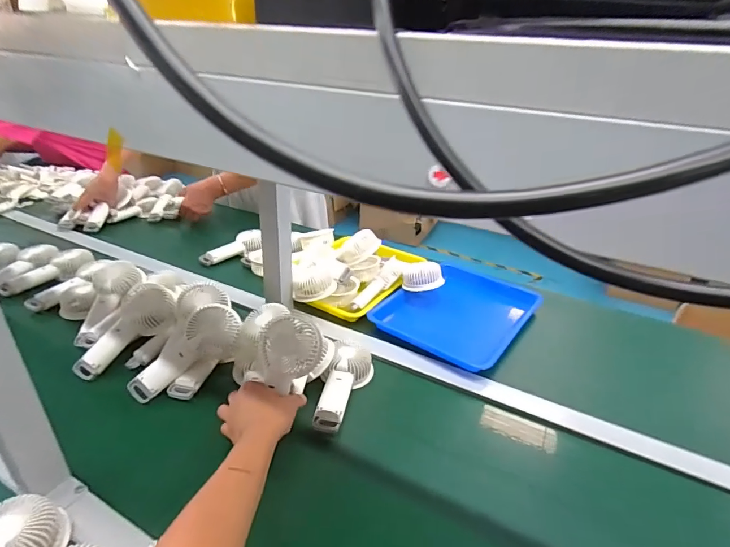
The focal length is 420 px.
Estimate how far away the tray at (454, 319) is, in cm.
88.1
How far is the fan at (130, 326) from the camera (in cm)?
69.4
